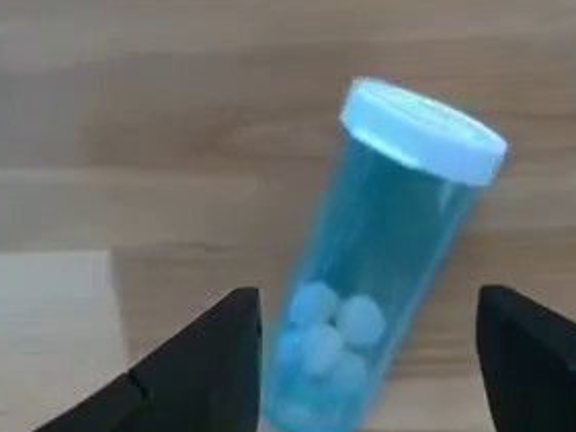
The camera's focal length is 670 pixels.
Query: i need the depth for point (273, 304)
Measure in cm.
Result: 13.3 centimeters.
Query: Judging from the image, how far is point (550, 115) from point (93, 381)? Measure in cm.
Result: 10.6 centimeters.
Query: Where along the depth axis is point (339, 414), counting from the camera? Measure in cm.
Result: 13.4 centimeters.
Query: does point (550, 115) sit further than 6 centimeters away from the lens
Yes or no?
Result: Yes.
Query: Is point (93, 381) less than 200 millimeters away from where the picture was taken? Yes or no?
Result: Yes.
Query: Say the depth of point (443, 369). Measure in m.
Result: 0.136 meters.
